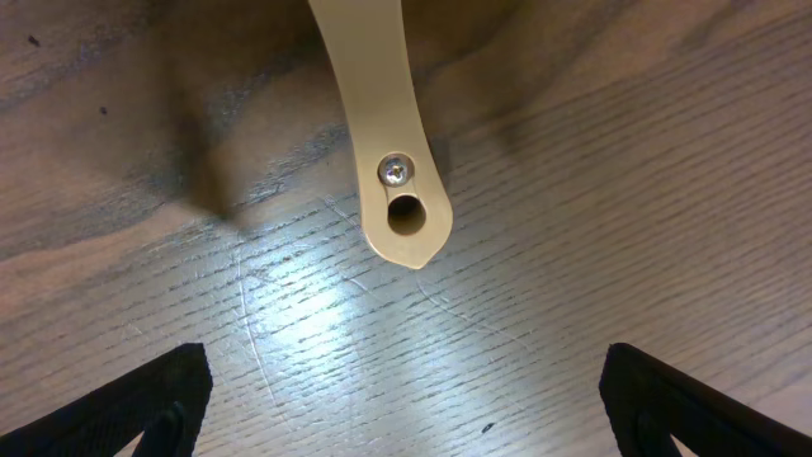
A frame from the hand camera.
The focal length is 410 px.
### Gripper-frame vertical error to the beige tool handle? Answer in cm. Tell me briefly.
2.6 centimetres up.

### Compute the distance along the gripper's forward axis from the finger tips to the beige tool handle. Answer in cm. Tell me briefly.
Roughly 3.3 centimetres ahead of the tips.

